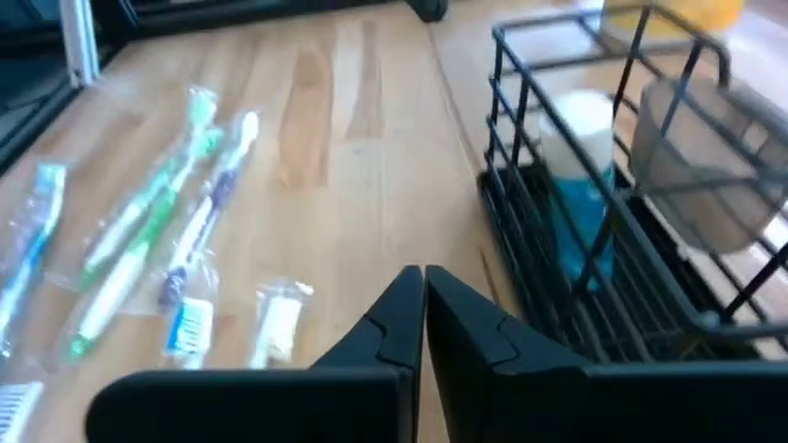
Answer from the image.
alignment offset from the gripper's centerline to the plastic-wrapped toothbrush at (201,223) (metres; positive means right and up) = [-0.13, -0.04]
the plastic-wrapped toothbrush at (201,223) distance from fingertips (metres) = 0.20
